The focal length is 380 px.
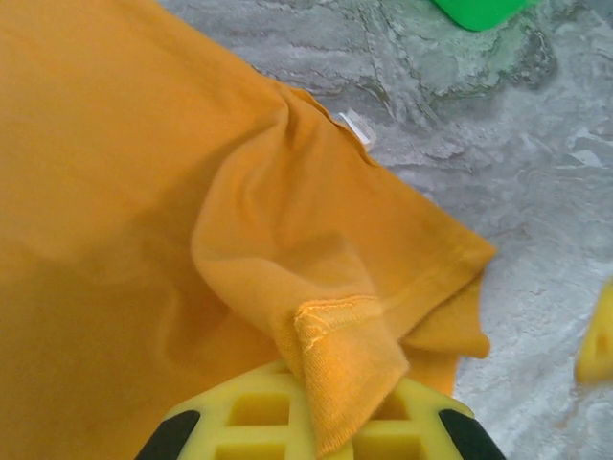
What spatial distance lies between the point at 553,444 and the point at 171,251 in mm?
262

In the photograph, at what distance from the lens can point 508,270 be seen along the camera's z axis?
10.94 inches

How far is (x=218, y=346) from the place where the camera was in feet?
0.654

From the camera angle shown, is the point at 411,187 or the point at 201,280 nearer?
the point at 201,280

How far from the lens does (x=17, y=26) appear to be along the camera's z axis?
0.245 m

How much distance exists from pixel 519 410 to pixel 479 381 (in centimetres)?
3.2

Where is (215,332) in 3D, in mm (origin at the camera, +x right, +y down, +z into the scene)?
(-52, 54, 201)

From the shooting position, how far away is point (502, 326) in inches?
10.15

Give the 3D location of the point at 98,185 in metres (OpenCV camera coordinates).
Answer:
(-0.123, -0.026, 0.215)

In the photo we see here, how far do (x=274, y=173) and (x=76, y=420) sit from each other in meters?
0.164

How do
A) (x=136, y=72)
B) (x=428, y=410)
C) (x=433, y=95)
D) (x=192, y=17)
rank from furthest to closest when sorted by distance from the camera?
(x=433, y=95)
(x=192, y=17)
(x=136, y=72)
(x=428, y=410)

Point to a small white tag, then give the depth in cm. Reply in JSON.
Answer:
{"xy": [356, 127], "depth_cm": 29.0}

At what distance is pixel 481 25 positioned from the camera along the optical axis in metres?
0.374

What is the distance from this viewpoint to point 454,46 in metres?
0.367

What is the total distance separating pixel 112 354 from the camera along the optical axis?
185 millimetres

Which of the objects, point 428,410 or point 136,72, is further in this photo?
point 136,72

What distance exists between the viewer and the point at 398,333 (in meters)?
0.223

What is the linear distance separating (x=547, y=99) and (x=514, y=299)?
23.0 cm
